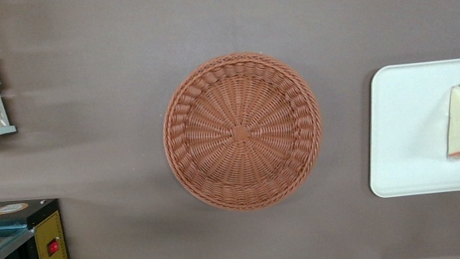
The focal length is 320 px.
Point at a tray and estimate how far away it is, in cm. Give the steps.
Position in the image: (410, 163)
Edges: (422, 63), (422, 193)
Size in pixels = 193 - 63 = 130 px
Real size: about 26.4 cm
Distance from the camera = focal length * real size / size in pixels = 320 * 26.4 / 130 = 65.0 cm
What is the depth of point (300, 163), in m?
0.613
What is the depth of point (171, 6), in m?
0.585
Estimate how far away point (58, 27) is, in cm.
59.4
